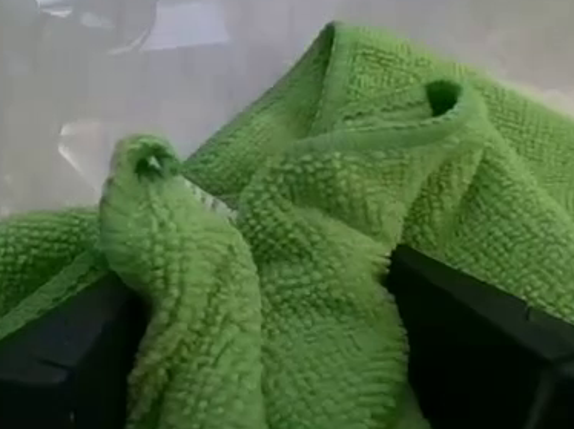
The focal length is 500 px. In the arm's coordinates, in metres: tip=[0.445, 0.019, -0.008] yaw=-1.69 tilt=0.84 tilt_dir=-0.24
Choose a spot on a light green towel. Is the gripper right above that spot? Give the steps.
Light green towel: pixel (347, 180)
Where the gripper would land: (275, 265)
Gap right in the image ≈ 0.009 m
Gap up in the image ≈ 0.010 m
Image right, in the arm's axes = (cos(yaw), sin(yaw)) = (cos(-1.69), sin(-1.69)) = (-0.119, -0.993)
Image up, in the arm's axes = (-sin(yaw), cos(yaw)) = (0.993, -0.119)
Move = gap right × image right + gap up × image up = 0.009 × (-0.119, -0.993) + 0.010 × (0.993, -0.119) = (0.009, -0.010) m
Target = tip + move = (0.445, 0.019) + (0.009, -0.010) = (0.454, 0.009) m
Length of the move = √(0.009² + (-0.010)²) = 0.013 m
Lined up (within 0.02 m)? 0.013 < 0.02, so yes
